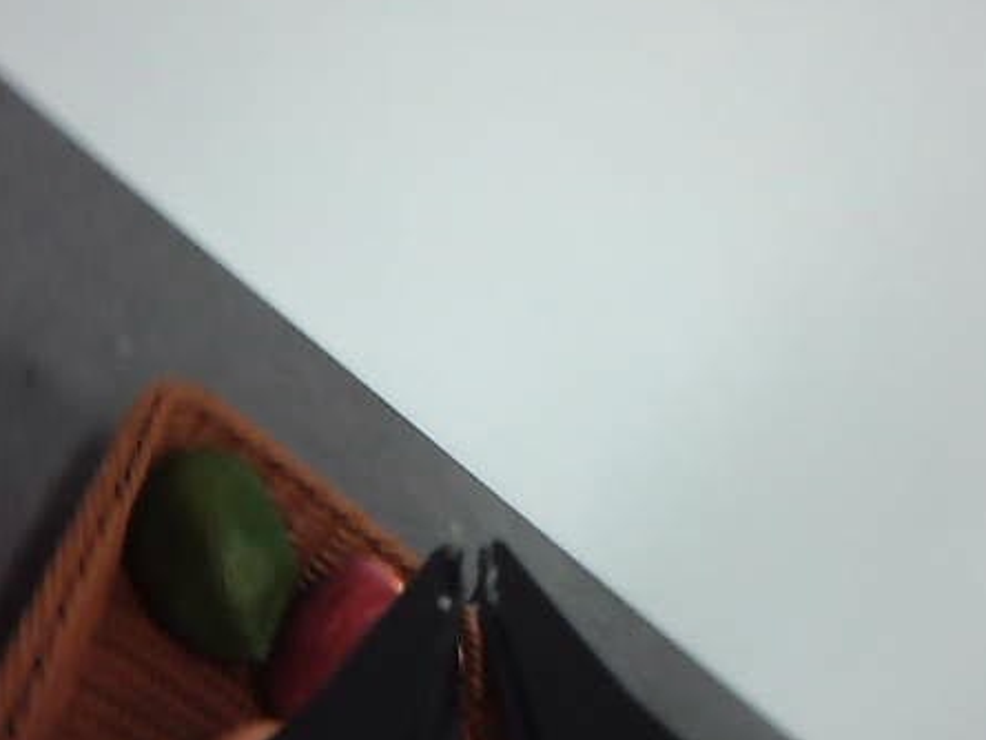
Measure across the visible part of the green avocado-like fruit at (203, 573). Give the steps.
Actual span ≈ 7.0 cm
Edge pixels: (176, 637), (249, 466)
Apparent span = √((249 - 176)² + (637 - 466)²) = 186 px
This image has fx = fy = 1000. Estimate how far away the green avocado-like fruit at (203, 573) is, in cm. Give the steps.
Depth = focal length × actual span / apparent span = 1000 × 7.0 / 186 = 37.6 cm
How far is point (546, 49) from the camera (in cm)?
70.9
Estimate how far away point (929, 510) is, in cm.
88.4
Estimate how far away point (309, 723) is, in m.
0.084
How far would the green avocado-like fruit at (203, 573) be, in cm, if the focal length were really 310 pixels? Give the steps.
Depth = focal length × actual span / apparent span = 310 × 7.0 / 186 = 11.7 cm
